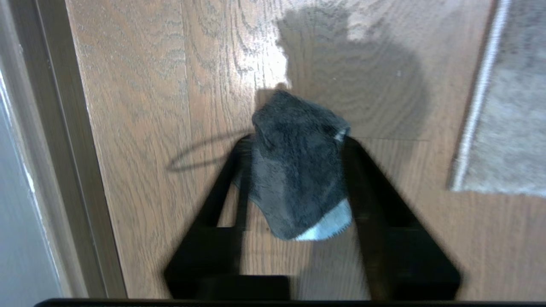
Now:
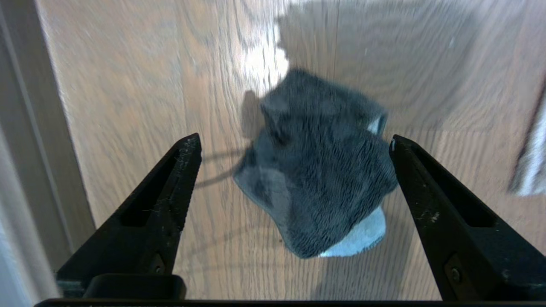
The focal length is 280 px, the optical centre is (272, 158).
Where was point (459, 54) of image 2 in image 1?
[404, 82]
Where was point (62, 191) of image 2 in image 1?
[85, 186]
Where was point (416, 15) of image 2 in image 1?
[371, 53]
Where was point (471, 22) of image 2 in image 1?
[412, 59]
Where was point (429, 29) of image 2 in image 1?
[382, 63]
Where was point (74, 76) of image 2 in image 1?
[98, 92]
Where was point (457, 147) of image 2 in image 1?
[406, 153]
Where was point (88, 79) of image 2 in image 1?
[110, 94]
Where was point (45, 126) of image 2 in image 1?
[74, 132]
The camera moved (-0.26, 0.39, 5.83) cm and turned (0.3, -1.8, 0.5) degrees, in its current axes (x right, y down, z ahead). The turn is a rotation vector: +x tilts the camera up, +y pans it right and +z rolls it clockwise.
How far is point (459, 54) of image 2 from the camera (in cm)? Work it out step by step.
Match in image 1: (404, 82)
Lens distortion: small
With the camera's turn undone = (404, 82) rotated by (-0.3, 1.8, -0.5) degrees = (414, 81)
Disparity in x = 414 - 459 = -45 px
Pixels from centre = 414 - 272 = 142 px
Depth = (focal length * move right - pixels from centre * move ahead) / disparity = (280 * (-0.26) - 142 * 5.83) / (-45) = (-72.8 - 827.86) / (-45) = -900.66 / (-45) = 20.0 cm
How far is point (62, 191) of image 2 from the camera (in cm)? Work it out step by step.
Match in image 1: (85, 186)
Lens distortion: small
With the camera's turn undone = (85, 186) rotated by (-0.3, 1.8, -0.5) degrees = (98, 188)
Disparity in x = 98 - 62 = 36 px
Pixels from centre = 98 - 272 = -174 px
Depth = (focal length * move right - pixels from centre * move ahead) / disparity = (280 * (-0.26) - (-174) * 5.83) / 36 = (-72.8 - (-1014.42)) / 36 = 941.62 / 36 = 26.2 cm
